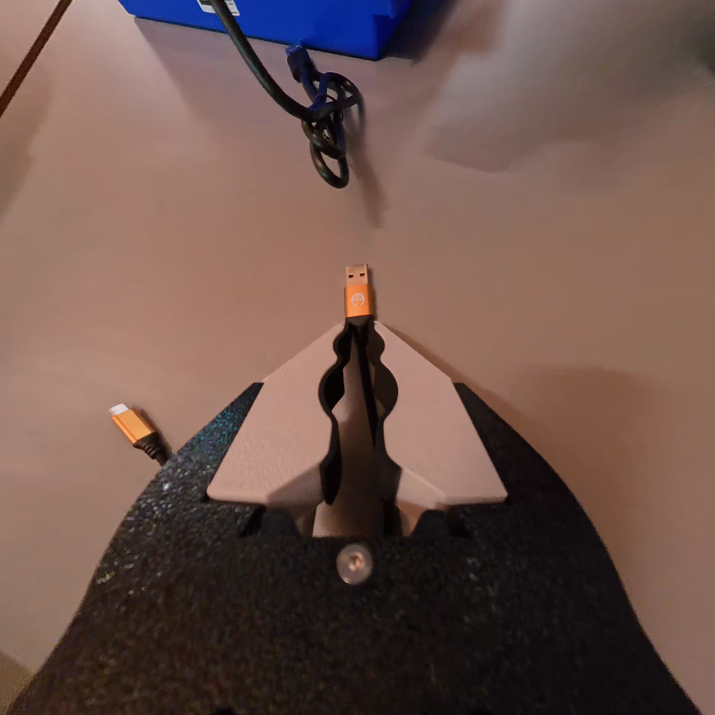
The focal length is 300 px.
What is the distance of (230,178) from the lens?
20.3 cm

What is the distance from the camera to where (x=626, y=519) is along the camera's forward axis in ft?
0.38

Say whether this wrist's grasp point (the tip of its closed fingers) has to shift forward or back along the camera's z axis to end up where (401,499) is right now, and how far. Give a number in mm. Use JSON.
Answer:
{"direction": "back", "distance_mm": 81}

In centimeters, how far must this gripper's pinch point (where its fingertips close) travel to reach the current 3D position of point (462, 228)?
7.8

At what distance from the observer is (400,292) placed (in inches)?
6.22

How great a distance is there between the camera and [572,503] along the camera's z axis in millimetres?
63

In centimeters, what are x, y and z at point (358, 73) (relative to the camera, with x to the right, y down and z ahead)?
(0.1, -19.0, 20.1)

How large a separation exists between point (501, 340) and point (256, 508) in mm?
125

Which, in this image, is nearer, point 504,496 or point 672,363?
point 504,496

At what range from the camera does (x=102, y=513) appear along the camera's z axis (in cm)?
16.2

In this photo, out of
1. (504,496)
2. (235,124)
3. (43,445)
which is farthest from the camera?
(235,124)

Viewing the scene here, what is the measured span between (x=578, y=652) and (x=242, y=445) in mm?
71

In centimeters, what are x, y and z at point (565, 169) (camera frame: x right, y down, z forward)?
(10.7, -9.7, 15.5)

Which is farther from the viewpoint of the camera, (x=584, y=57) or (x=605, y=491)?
(x=584, y=57)

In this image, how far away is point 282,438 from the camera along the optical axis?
7.7cm

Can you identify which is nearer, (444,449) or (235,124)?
(444,449)

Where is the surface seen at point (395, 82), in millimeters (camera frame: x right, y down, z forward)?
(24, -177, 193)

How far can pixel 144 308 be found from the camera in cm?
19.1

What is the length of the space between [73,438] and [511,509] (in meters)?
0.23

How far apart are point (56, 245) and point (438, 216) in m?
0.27

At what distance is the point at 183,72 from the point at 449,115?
222 mm

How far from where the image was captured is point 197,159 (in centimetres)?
21.4

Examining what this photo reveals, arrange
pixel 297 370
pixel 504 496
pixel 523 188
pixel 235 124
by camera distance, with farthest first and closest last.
pixel 235 124 > pixel 523 188 > pixel 297 370 > pixel 504 496

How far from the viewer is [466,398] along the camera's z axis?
0.297ft

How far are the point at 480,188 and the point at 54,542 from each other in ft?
0.99

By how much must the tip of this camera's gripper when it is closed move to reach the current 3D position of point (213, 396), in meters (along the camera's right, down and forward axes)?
(-0.080, 0.036, 0.013)

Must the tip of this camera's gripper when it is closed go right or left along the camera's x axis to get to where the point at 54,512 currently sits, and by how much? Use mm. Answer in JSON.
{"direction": "left", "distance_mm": 170}
